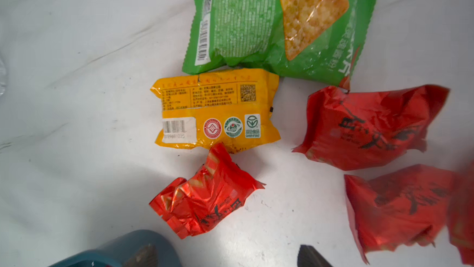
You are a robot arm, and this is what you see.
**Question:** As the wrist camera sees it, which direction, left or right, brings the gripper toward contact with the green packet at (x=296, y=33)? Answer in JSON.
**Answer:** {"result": "right"}

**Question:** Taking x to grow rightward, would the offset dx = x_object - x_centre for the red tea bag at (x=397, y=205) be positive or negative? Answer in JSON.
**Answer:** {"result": "positive"}

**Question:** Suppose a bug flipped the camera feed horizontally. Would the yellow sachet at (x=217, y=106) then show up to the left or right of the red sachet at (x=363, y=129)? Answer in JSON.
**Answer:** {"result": "right"}

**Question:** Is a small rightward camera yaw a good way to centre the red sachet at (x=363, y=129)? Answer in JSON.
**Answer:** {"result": "yes"}

